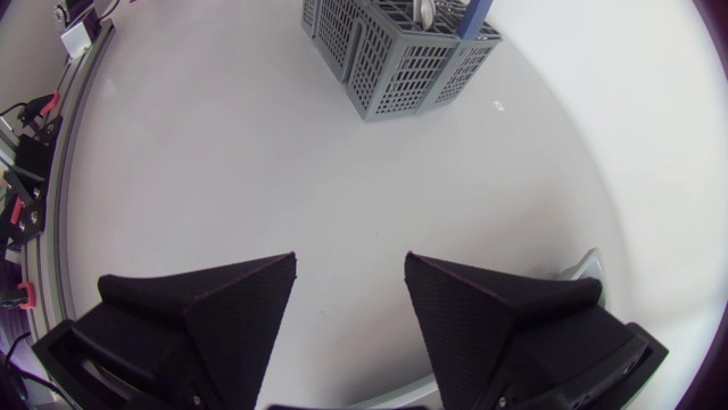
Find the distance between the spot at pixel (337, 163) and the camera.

9.7 inches

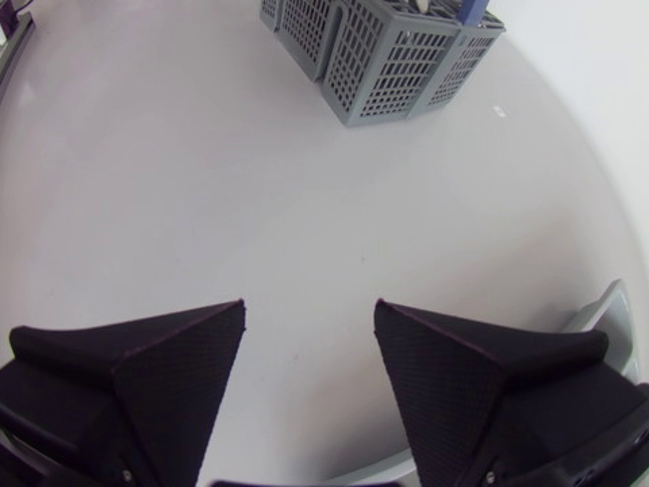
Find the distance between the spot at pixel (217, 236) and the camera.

7.8 inches

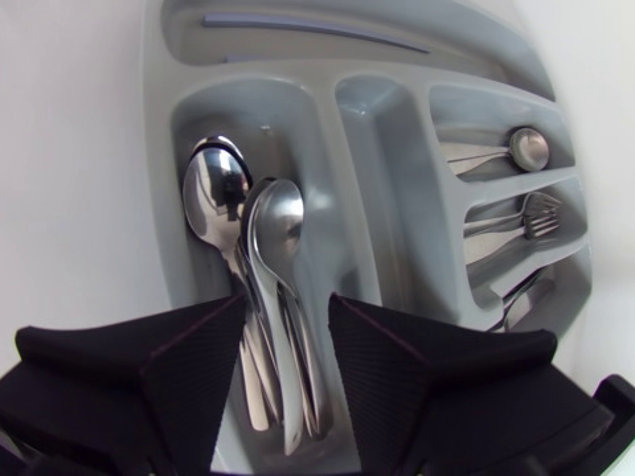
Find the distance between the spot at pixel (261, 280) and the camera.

4.6 inches

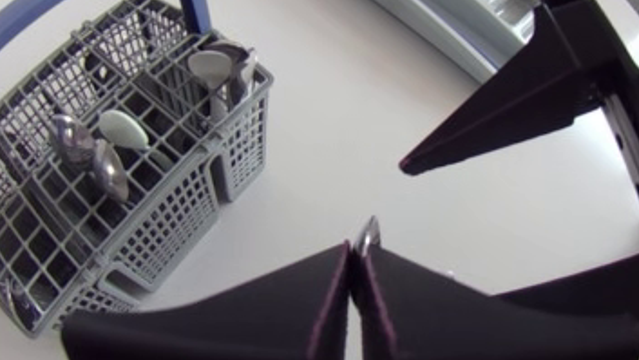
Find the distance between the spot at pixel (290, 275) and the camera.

3.1 inches

